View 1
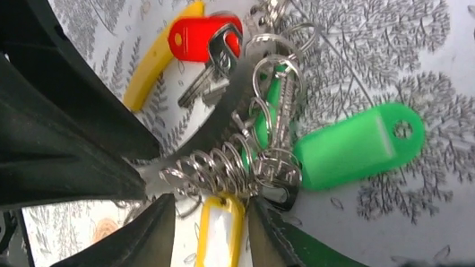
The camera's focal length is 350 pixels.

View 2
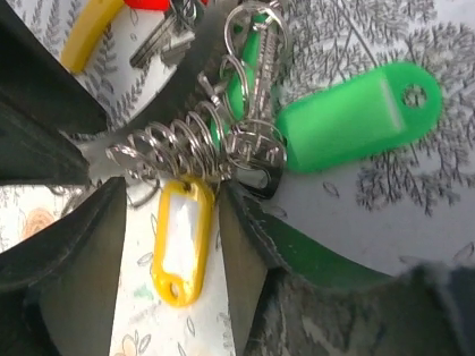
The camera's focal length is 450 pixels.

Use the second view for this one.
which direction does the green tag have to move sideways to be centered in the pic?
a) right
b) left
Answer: b
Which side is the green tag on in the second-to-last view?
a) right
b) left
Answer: a
